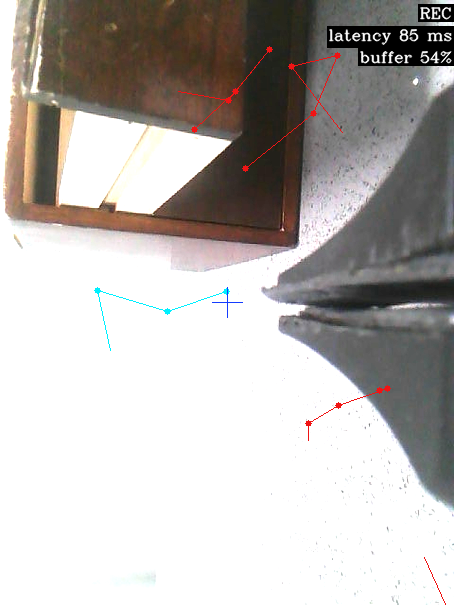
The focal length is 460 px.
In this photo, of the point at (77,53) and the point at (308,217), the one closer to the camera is the point at (77,53).
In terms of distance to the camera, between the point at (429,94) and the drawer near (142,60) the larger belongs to the point at (429,94).
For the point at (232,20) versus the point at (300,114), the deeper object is the point at (300,114).
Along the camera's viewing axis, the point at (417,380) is 61 mm out.
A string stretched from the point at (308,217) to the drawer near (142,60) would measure 201 mm.
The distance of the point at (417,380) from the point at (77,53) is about 156 mm.
